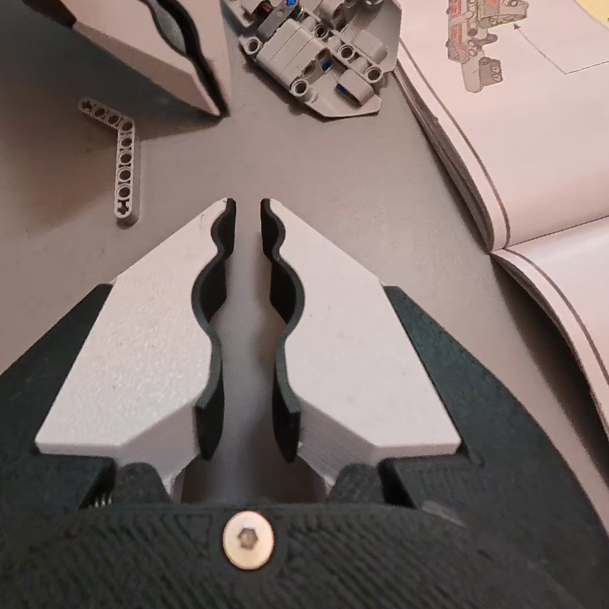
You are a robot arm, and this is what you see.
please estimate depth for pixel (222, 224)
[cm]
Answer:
Estimated at 11 centimetres.
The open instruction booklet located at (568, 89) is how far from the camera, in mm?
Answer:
It's 165 millimetres away.
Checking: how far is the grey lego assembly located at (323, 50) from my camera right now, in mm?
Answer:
168 millimetres, roughly.
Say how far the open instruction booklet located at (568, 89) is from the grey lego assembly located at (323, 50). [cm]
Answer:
Straight line: 9 centimetres.
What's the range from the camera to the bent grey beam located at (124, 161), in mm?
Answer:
I'd say 167 millimetres.
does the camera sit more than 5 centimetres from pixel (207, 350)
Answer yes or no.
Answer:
Yes.
